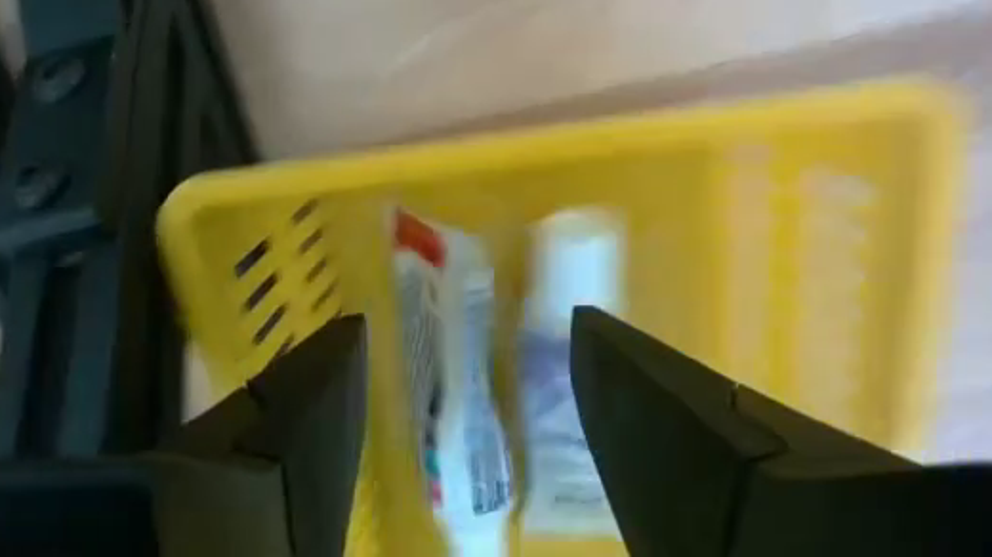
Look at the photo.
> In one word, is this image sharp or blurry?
Blurry
> How far are the fingers' ends from the yellow tray @ (594, 147)? Answer in m. Number only.
0.038
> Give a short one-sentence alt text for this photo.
A gripper hovers over a yellow basket with packaged items inside.
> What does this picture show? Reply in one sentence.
Two dark gripper fingers reach over a yellow plastic basket that holds a couple of mostly white packaged items.
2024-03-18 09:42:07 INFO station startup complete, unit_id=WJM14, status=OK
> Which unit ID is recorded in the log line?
The unit ID is WJM14.
